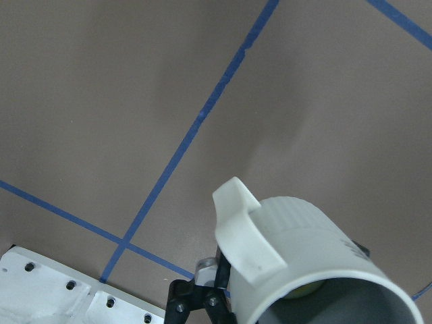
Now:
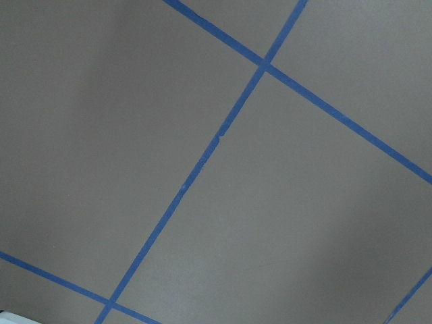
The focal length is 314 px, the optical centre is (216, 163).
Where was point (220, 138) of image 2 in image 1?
[246, 51]
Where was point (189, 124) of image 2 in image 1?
[208, 33]
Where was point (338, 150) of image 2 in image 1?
[397, 68]
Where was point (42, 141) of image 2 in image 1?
[38, 56]
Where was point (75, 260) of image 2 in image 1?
[85, 196]
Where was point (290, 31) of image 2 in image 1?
out of view
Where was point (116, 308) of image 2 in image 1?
[130, 249]
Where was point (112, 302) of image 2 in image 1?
[126, 242]
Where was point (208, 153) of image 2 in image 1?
[231, 71]
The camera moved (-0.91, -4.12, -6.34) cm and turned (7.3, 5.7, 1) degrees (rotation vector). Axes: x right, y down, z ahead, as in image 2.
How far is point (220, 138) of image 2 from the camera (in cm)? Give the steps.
In image 1: (246, 51)
Lens distortion: small
With the camera's turn undone = (246, 51) rotated by (-7.3, -5.7, -1) degrees = (213, 95)
Parallax in y = 95 − 138 = -43 px
Pixels from centre = 95 − 163 = -68 px
Depth = (focal length × move down − pixels from centre × move ahead) ÷ parallax = (314 × (-4.12) − (-68) × (-6.34)) ÷ (-43) = (-1293.68 − 431.12) ÷ (-43) = -1724.8 ÷ (-43) = 40.1 cm
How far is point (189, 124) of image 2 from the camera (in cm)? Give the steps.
In image 1: (208, 33)
Lens distortion: small
With the camera's turn undone = (208, 33) rotated by (-7.3, -5.7, -1) degrees = (176, 77)
Parallax in y = 77 − 124 = -47 px
Pixels from centre = 77 − 163 = -86 px
Depth = (focal length × move down − pixels from centre × move ahead) ÷ parallax = (314 × (-4.12) − (-86) × (-6.34)) ÷ (-47) = (-1293.68 − 545.24) ÷ (-47) = -1838.92 ÷ (-47) = 39.1 cm
